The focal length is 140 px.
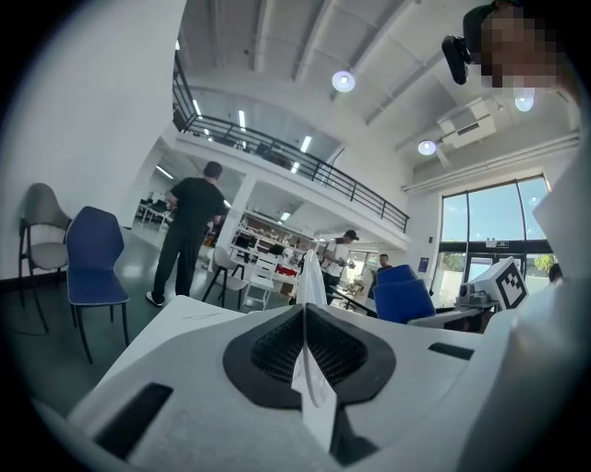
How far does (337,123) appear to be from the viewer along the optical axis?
12.192 ft

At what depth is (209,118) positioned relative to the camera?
2.755m

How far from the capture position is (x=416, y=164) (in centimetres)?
433.2

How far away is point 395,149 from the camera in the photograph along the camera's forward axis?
4.181 meters

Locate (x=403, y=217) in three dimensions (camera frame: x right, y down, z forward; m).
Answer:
(3.764, -0.675, 4.405)

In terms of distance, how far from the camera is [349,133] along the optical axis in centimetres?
384.3

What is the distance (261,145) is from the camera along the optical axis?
3.595 meters

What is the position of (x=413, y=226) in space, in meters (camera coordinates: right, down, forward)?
(3.958, -0.323, 4.096)

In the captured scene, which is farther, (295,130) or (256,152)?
(295,130)

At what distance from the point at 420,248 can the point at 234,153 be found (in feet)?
19.121

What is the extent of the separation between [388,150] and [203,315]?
632.4 centimetres

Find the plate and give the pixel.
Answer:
[310, 276]

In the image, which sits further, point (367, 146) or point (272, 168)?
point (367, 146)

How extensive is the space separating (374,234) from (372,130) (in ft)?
12.493

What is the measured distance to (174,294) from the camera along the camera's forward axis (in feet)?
4.551

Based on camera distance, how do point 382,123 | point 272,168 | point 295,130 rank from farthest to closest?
point 295,130, point 382,123, point 272,168

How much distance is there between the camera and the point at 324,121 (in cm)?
361.9

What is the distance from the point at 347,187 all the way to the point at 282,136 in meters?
3.976
